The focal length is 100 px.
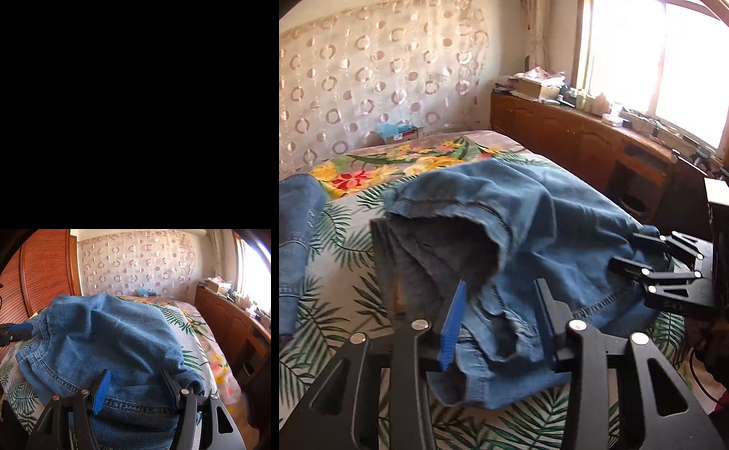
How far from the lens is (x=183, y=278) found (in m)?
1.528

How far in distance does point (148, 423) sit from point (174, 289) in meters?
2.113

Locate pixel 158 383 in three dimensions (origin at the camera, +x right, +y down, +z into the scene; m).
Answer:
(0.025, 0.037, 0.103)

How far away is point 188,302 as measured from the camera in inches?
70.90

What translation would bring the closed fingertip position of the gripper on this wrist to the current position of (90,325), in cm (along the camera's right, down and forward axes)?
(-7.0, -7.0, 2.6)

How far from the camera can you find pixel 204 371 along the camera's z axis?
13.2 centimetres

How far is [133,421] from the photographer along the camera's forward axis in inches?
3.17

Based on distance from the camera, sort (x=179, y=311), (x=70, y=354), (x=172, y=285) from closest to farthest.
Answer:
(x=70, y=354) < (x=179, y=311) < (x=172, y=285)

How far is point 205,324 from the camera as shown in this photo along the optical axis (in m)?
0.840

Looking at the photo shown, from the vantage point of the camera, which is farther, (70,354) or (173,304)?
(173,304)

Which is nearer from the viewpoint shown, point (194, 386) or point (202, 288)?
point (194, 386)

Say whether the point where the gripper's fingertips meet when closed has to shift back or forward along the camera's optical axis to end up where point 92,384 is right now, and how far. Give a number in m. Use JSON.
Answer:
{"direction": "back", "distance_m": 0.044}

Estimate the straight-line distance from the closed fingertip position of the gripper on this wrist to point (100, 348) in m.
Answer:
0.058

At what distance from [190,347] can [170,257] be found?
6.695ft

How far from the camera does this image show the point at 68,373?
11.6 cm

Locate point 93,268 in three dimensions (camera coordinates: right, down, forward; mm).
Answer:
(-810, -1561, 1618)

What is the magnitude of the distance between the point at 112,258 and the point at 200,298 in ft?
5.829

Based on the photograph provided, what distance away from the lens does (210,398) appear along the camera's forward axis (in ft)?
0.202

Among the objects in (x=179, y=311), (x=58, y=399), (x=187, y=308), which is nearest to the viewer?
(x=58, y=399)

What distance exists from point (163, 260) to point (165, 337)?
2037 millimetres

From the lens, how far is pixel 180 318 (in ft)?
0.835

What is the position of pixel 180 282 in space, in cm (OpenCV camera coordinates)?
(85.3, -118.9, 158.8)

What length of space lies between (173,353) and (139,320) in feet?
0.255

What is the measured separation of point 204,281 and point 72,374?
2134 mm

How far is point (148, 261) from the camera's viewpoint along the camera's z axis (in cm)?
147.3

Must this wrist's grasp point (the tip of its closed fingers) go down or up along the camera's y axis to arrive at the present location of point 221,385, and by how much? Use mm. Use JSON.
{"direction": "down", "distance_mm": 148}

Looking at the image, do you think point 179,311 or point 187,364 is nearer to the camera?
point 187,364
